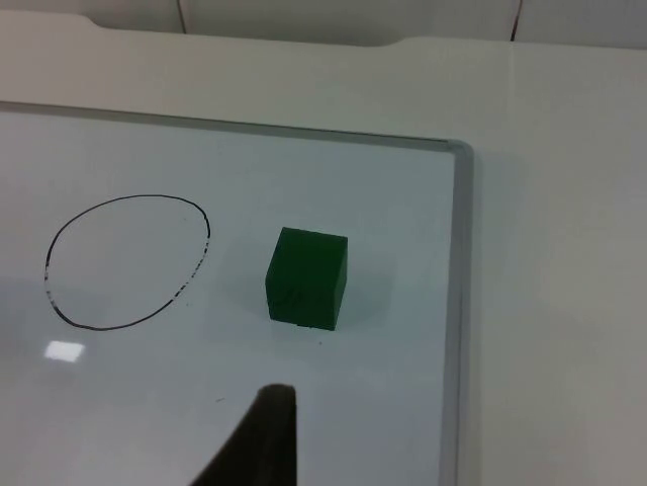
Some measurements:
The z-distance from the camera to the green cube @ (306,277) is 40.5 centimeters.
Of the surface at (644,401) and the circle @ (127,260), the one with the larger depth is the circle @ (127,260).
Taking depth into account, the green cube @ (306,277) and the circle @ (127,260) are 16.5 centimeters apart.
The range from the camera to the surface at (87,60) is 68.9 centimeters.
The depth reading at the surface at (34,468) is 37.8 centimeters.
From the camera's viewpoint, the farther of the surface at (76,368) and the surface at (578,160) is the surface at (578,160).
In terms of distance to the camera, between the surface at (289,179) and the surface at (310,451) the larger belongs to the surface at (289,179).
